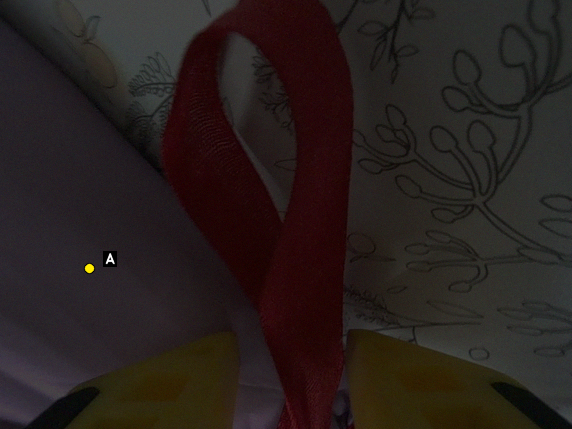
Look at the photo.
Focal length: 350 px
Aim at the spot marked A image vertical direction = Up
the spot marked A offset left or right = Left 1.8 inches
